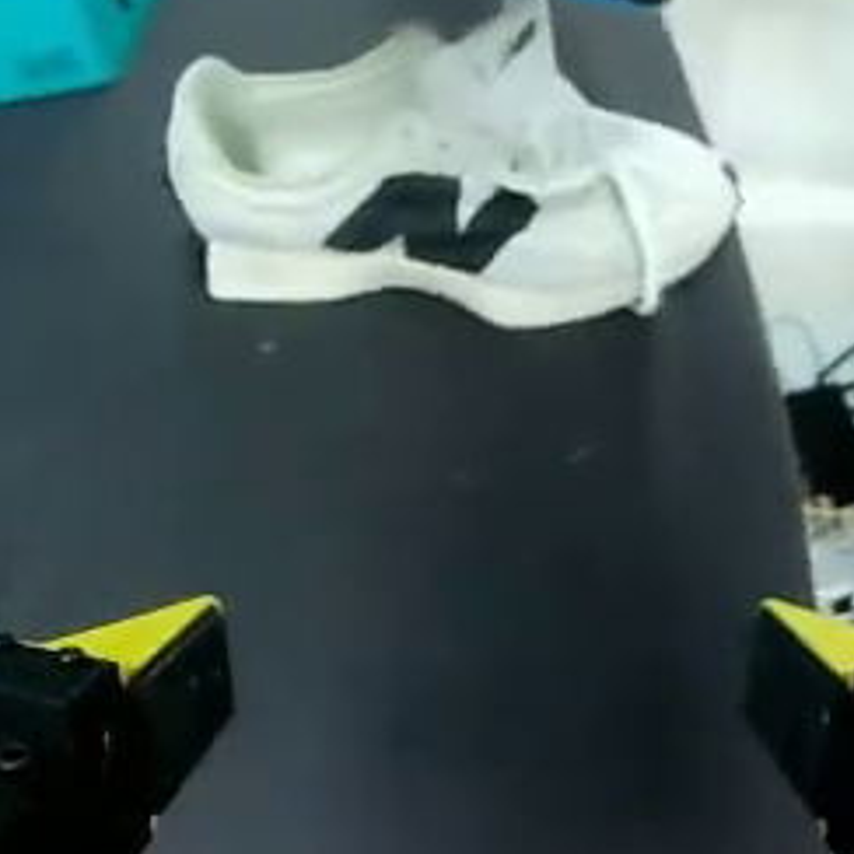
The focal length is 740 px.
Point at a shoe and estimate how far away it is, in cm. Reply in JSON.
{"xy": [435, 169], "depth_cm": 31.4}
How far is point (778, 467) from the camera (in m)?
0.349
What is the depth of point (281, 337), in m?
0.367
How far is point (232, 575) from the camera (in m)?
0.306
